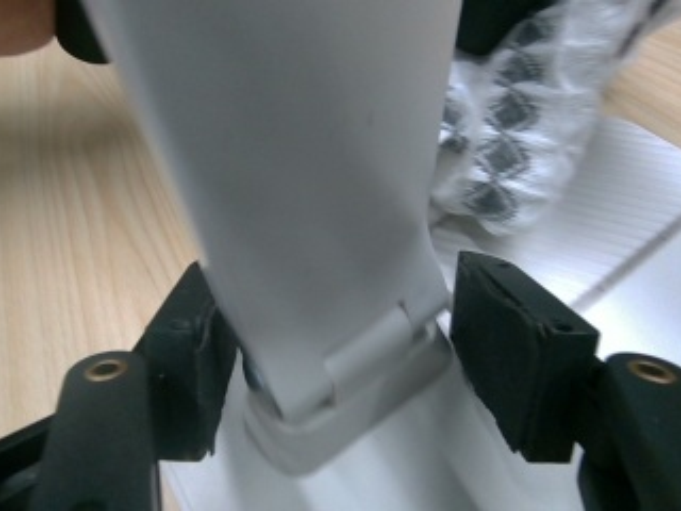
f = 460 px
how far between point x=290, y=305 and point x=52, y=341
1) 10.5 cm
2) 22.1 cm
3) 2.4 cm
4) 5.0 cm
1
Estimate the depth separation of point x=52, y=341 relative to point x=524, y=71.
2.2 cm
How far does the camera sit from point x=499, y=333?
1) 7.8 cm
2) 17.0 cm
1
What's the camera's distance to point x=3, y=105?
1) 10.9 cm
2) 20.2 cm
3) 5.9 cm
4) 3.2 cm
2
Which of point x=290, y=305 or point x=39, y=331 is the shorter distance from the camera?
1) point x=290, y=305
2) point x=39, y=331
1
Tell me how far into the scene point x=543, y=484 sits, measured from the camera.
1) 4.9 cm
2) 16.2 cm
3) 29.4 cm
4) 8.9 cm
4
